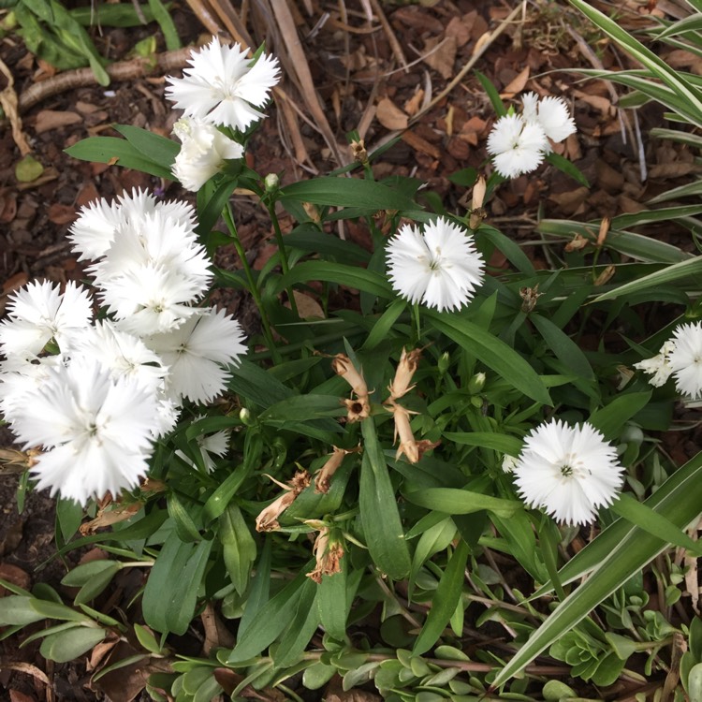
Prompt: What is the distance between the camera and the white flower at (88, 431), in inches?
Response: approx. 10.0 inches

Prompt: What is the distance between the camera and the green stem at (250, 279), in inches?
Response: approx. 12.6 inches

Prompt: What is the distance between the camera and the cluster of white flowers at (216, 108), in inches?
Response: approx. 11.9 inches

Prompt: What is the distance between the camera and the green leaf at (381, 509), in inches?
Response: approx. 11.8 inches

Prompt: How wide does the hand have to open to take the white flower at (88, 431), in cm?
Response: approx. 3.5 centimeters

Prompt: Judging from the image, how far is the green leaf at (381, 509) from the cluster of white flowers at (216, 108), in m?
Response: approx. 0.131 meters

